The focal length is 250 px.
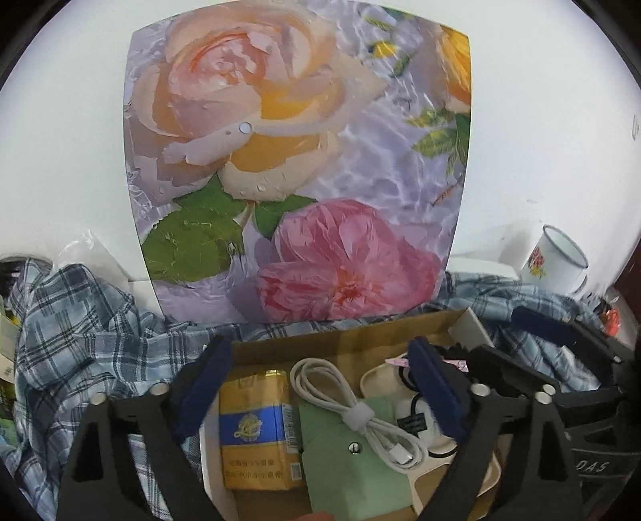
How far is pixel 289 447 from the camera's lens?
12.2 centimetres

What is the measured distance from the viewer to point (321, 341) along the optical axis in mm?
187

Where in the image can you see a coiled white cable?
[352,404]

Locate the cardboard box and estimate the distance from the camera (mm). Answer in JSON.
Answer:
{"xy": [341, 344], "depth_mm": 195}

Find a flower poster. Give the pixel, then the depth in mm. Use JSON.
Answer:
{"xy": [296, 168], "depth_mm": 167}

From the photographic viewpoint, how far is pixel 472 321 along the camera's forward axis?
19.7cm

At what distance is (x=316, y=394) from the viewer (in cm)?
15.5

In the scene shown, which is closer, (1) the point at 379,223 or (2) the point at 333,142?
(2) the point at 333,142

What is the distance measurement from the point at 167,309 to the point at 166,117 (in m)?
0.177

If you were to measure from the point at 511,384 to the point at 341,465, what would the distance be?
113mm

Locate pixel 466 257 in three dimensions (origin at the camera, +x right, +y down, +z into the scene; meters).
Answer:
(0.237, -0.021, 0.351)

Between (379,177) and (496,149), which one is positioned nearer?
(379,177)

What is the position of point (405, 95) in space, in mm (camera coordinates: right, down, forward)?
(65, -133, 145)

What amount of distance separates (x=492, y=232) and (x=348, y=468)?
0.380 meters

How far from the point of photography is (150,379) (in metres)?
0.152

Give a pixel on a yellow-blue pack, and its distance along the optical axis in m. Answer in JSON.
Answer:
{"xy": [256, 428], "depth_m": 0.132}

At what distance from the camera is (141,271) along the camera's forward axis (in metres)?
0.258

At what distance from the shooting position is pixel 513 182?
263 millimetres

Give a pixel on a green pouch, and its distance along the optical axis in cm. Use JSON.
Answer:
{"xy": [352, 461], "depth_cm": 12.4}

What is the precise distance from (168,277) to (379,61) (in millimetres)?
252

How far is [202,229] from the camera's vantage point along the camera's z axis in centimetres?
17.9

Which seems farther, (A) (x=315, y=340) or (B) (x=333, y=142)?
(A) (x=315, y=340)
